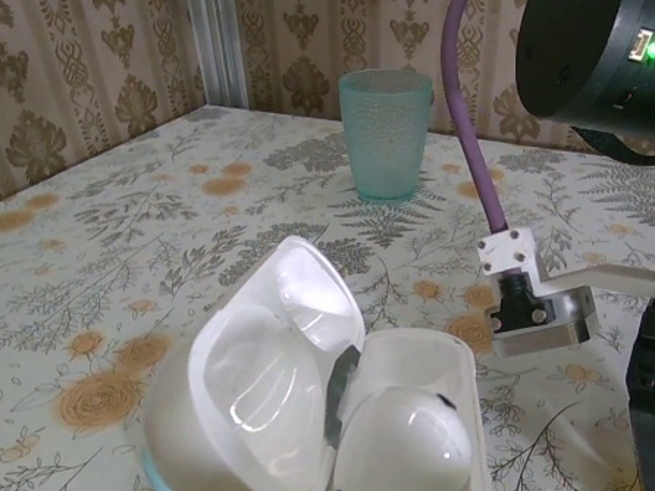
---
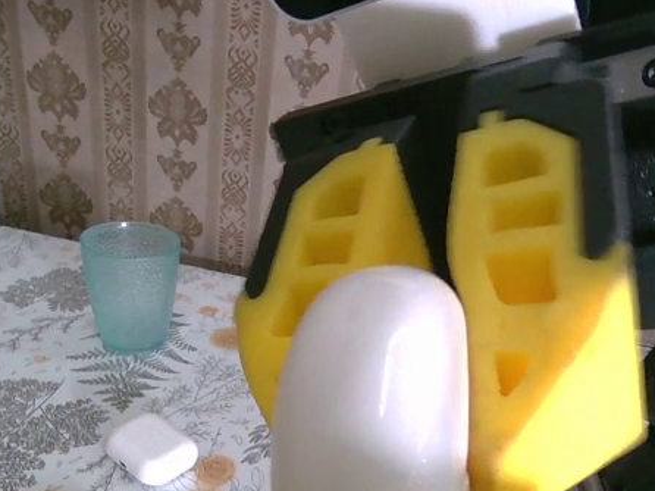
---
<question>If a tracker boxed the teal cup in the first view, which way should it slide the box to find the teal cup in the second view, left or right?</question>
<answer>Left.</answer>
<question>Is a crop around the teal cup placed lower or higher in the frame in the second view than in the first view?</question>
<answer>Lower.</answer>
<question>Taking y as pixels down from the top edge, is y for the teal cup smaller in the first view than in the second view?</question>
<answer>Yes.</answer>
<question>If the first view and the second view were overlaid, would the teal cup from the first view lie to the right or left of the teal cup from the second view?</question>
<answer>Right.</answer>
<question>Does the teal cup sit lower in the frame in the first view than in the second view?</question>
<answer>No.</answer>
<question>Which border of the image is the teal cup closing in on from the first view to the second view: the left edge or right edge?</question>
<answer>Left edge.</answer>
